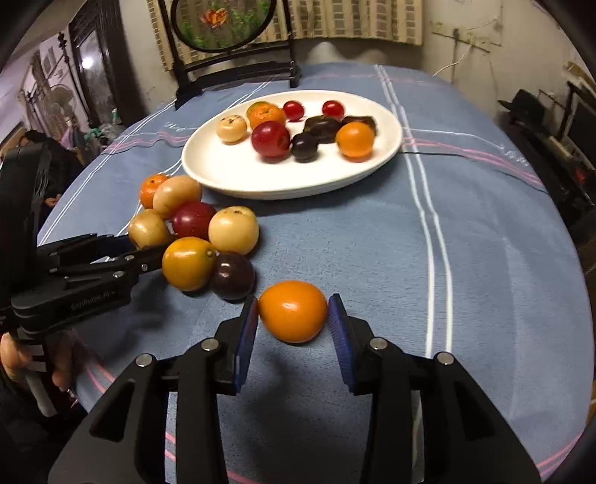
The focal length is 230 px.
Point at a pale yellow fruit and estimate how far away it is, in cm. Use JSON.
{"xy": [234, 226], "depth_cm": 15.1}
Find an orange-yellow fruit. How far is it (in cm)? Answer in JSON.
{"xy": [292, 308], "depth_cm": 10.9}
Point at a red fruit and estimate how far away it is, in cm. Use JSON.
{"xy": [270, 138], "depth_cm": 21.0}
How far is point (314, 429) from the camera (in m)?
0.093
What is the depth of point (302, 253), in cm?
16.3
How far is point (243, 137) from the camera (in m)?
0.282
